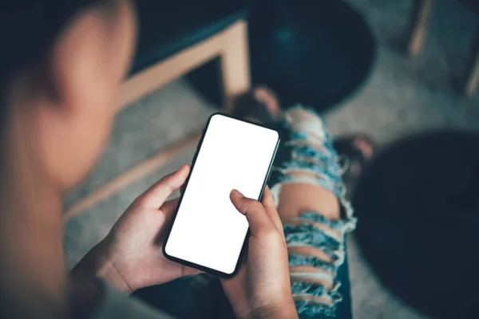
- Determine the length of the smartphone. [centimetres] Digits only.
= 15.0
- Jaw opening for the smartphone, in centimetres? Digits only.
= 7.2
